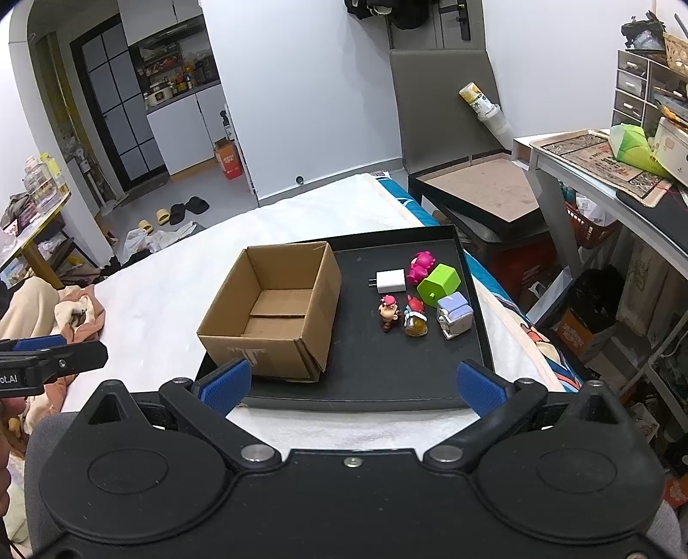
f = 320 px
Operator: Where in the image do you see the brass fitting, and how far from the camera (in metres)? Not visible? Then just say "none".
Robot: none
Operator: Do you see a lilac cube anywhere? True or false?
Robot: true
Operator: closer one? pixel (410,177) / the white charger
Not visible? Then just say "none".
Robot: white charger
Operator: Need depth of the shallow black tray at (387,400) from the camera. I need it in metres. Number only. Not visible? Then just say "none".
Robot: 0.368
